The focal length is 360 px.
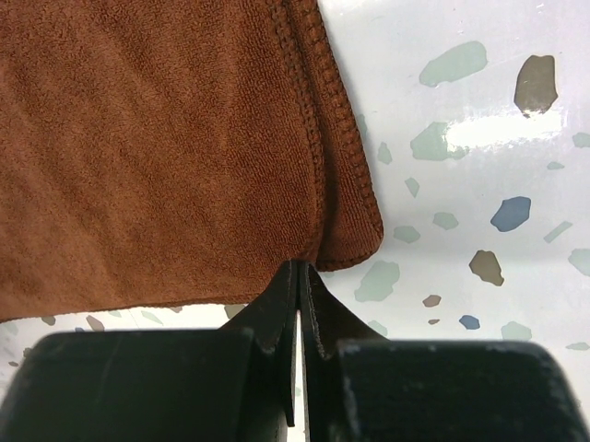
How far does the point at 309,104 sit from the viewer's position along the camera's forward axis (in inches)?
5.12

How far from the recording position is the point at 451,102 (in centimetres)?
12.4

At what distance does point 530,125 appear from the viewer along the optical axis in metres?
0.121

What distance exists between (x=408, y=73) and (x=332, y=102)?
0.028 metres

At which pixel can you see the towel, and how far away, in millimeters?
(157, 147), 155 millimeters

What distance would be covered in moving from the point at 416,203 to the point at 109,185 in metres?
0.141

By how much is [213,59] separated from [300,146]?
45mm

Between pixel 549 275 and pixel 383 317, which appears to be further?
pixel 383 317

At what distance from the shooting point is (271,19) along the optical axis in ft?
0.394

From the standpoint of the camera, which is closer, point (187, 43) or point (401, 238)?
point (187, 43)

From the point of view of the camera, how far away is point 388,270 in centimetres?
16.3

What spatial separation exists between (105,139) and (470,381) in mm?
172

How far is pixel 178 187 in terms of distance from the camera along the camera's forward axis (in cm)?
16.2

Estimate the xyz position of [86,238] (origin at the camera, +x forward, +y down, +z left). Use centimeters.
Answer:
(19.2, 0.6, 11.5)

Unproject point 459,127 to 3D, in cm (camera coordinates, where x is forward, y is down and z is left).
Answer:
(12.7, -3.5, -5.5)

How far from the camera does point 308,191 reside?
147mm

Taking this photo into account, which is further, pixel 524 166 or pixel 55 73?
pixel 55 73

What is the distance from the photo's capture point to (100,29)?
13.6 centimetres
